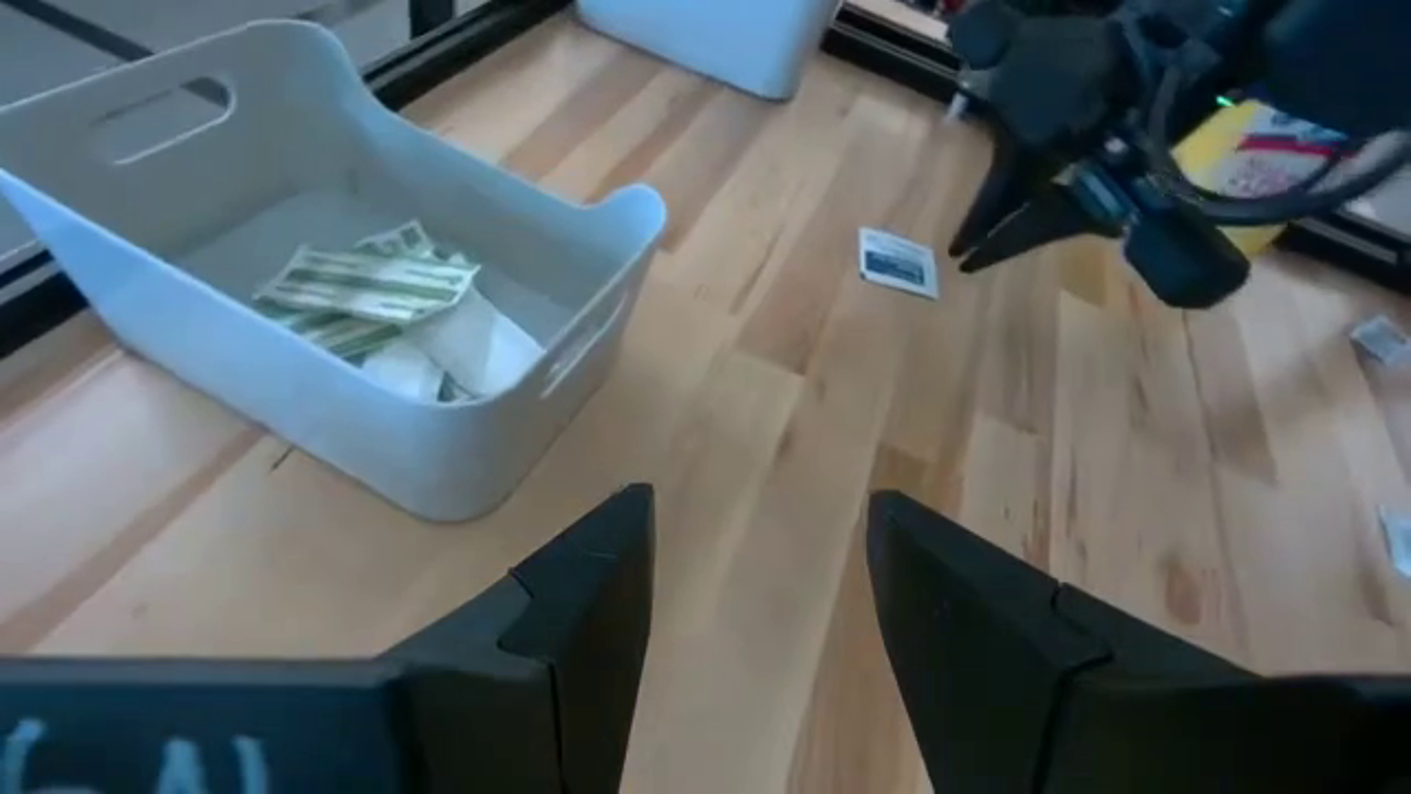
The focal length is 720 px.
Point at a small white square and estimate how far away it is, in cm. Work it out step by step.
Location: (894, 261)
Endpoints: (861, 252), (936, 273)
Size in pixels = sqrt((936 - 861)^2 + (273 - 252)^2) = 78 px
Actual size ≈ 4.8 cm
Depth = focal length * actual size / size in pixels = 720 * 4.8 / 78 = 44.3 cm
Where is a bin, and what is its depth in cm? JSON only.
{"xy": [173, 221], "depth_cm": 29.3}
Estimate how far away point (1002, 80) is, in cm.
31.5
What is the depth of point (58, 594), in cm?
21.8
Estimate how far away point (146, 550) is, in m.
0.232
